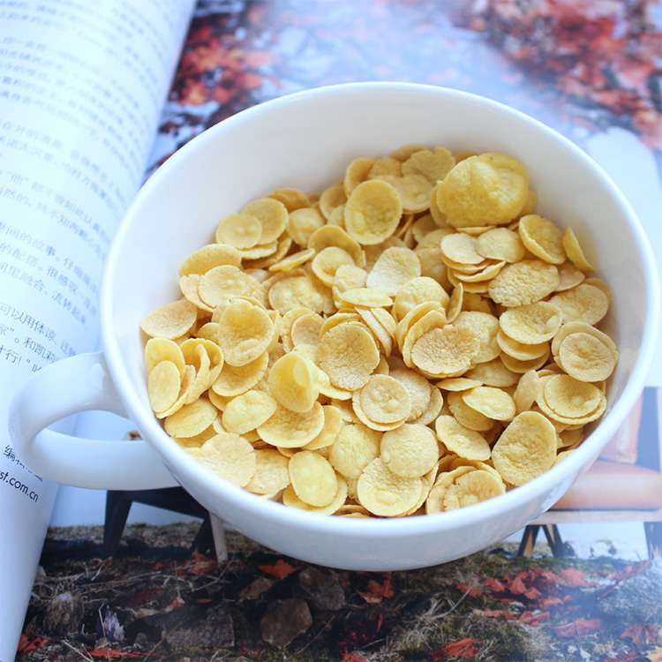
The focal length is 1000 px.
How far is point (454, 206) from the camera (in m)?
0.234
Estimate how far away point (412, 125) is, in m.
0.243
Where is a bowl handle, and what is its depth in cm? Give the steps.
Location: (76, 451)
Edges: (25, 382), (154, 488)
Size in pixels = sqrt((154 - 25)**2 + (488 - 382)**2) = 167 px
Real size ~ 3.4 cm
Distance = focal length * real size / size in pixels = 1000 * 3.4 / 167 = 20.4 cm
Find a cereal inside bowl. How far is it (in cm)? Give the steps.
Location: (384, 339)
Edges: (147, 374), (610, 300)
Size in pixels = sqrt((610 - 147)**2 + (374 - 300)**2) = 469 px
Real size ~ 10.2 cm
Distance = focal length * real size / size in pixels = 1000 * 10.2 / 469 = 21.7 cm
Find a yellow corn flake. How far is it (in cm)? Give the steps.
Location: (483, 191)
Edges: (437, 204), (527, 177)
Size in pixels = sqrt((527 - 437)**2 + (204 - 177)**2) = 94 px
Real size ~ 2.2 cm
Distance = focal length * real size / size in pixels = 1000 * 2.2 / 94 = 23.4 cm
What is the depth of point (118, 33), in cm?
28.8
